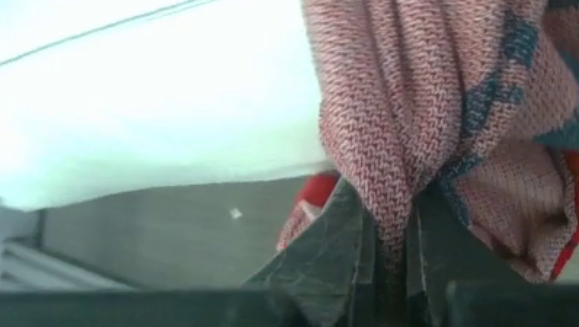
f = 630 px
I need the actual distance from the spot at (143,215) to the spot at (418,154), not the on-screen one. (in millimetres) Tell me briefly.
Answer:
Around 628 mm, point to point.
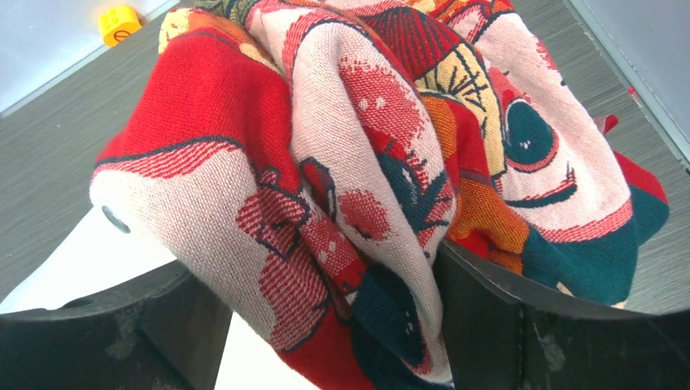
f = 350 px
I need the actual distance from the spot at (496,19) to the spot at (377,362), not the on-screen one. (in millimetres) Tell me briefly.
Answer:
Around 148 mm, point to point.
